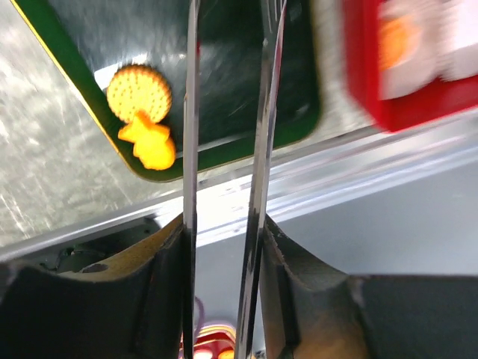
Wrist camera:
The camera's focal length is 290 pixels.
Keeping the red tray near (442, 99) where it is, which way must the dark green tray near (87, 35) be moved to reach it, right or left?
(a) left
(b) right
b
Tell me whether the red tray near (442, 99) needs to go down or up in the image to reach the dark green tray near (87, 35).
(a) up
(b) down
a
